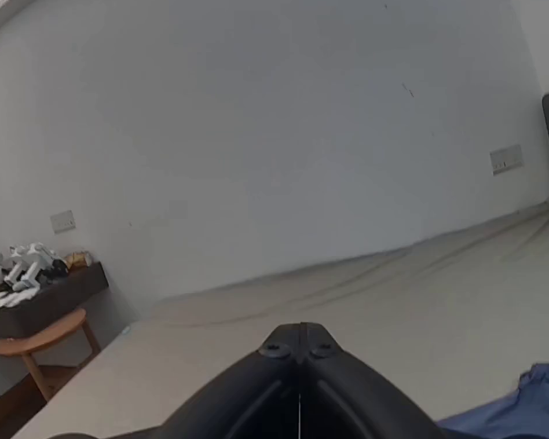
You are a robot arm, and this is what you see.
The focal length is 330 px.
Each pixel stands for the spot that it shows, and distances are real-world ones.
Now find how far point (72,278) is from point (17,193).
Answer: 74.8 centimeters.
What's the camera depth reading for point (400,3)?
Answer: 113.9 centimeters.
Point (260,69) is it farther from camera than point (457,298)? Return a boolean.
Answer: True
